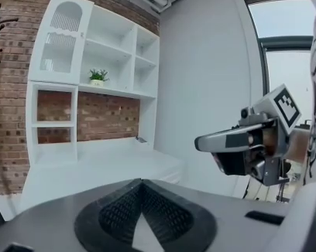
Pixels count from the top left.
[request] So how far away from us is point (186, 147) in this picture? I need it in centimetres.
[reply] It's roughly 124.9 cm from the lens.
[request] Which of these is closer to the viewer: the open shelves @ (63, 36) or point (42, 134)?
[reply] Going with the open shelves @ (63, 36).
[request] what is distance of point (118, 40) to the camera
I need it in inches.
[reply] Estimated at 37.9 in.
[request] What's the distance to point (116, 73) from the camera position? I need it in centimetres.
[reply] Around 100.4 cm.
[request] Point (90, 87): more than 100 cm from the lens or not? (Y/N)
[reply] N
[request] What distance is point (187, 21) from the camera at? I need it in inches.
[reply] 43.9 in from the camera.
